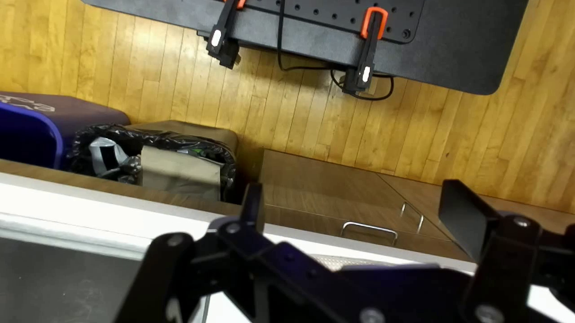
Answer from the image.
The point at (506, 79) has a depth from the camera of 116.8 cm.
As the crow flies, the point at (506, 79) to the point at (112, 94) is 139.3 cm.
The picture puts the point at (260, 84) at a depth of 116.5 cm.
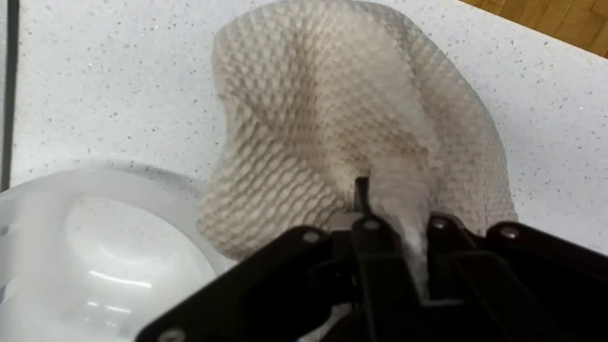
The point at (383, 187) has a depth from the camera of 14.1 cm.
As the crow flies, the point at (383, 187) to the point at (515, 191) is 29.3 cm.
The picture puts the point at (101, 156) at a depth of 36.4 cm.
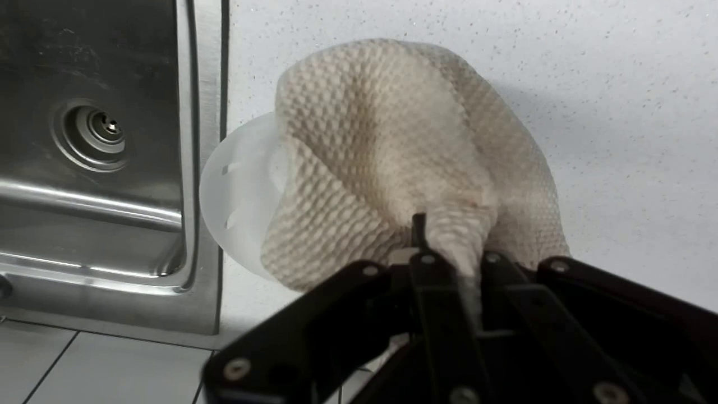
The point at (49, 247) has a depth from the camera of 54.7 cm.
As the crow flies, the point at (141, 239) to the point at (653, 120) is 64.1 cm.
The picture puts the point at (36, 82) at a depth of 52.1 cm.
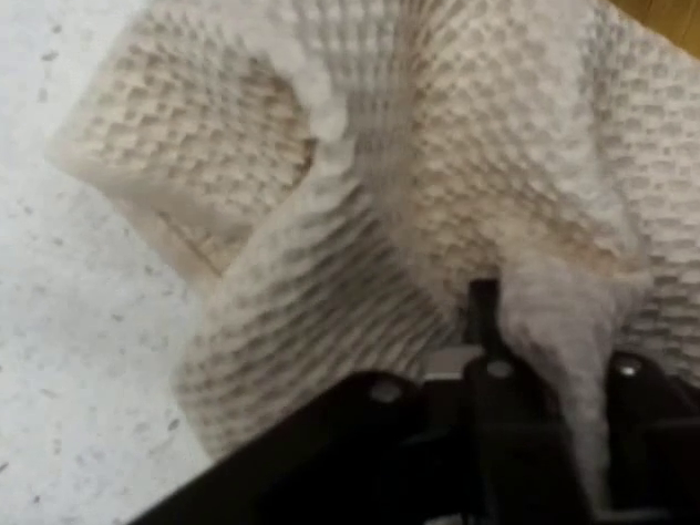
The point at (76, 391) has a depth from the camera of 19.1 cm.
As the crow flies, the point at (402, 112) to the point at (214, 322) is 5.4 cm.
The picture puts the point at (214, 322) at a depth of 15.3 cm.
